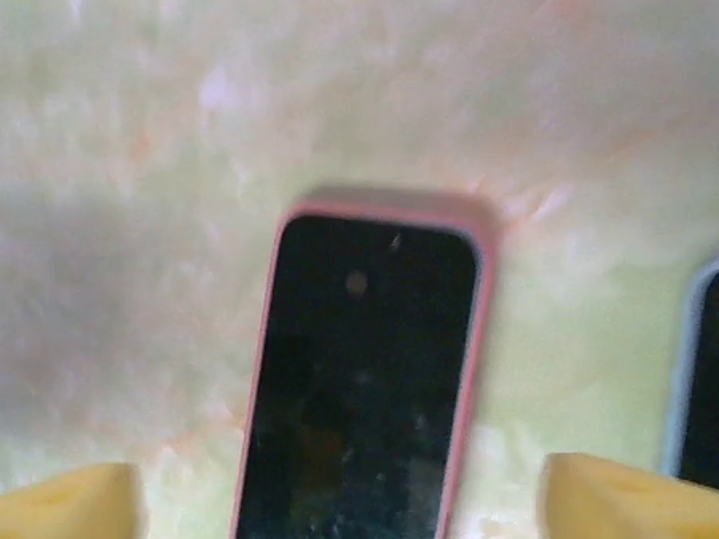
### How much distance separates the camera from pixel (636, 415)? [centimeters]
18.0

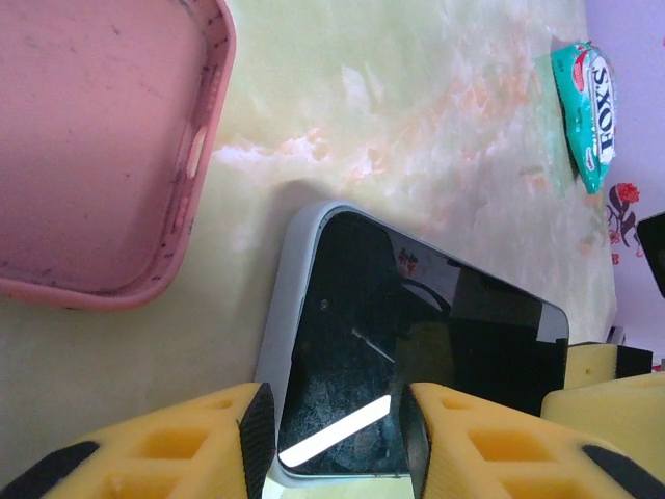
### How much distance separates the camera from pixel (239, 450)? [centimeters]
6.9

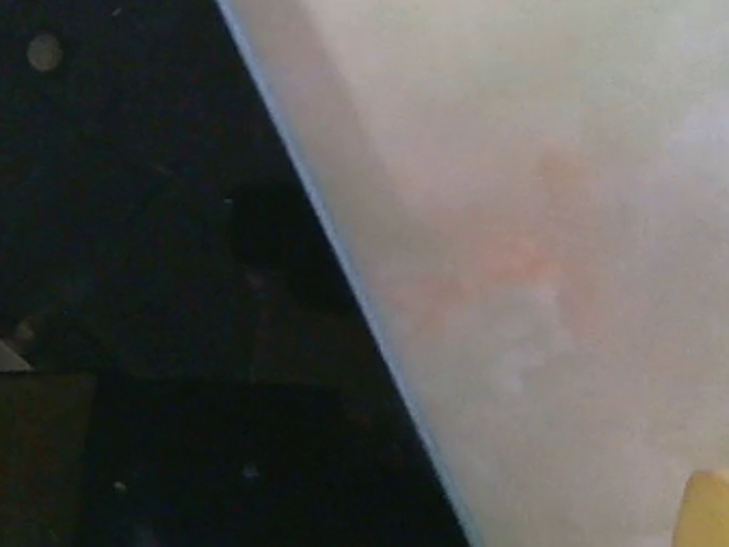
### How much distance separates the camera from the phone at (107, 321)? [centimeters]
10.3

